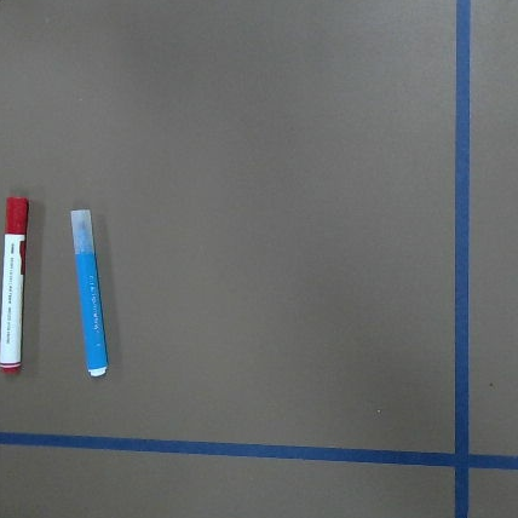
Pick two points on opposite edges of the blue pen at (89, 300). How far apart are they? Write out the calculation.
True size ≈ 13.4 cm
Edges: (80, 209), (98, 376)
Apparent size = √((98 − 80)² + (376 − 209)²) = 168 px
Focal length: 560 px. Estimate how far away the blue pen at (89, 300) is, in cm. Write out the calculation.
Distance = focal length × true size / apparent size = 560 × 13.4 / 168 = 44.7 cm
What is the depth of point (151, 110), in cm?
45.3
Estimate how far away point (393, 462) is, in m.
0.422
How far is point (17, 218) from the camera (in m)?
0.458
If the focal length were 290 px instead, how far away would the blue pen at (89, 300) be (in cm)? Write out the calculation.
Distance = focal length × true size / apparent size = 290 × 13.4 / 168 = 23.1 cm
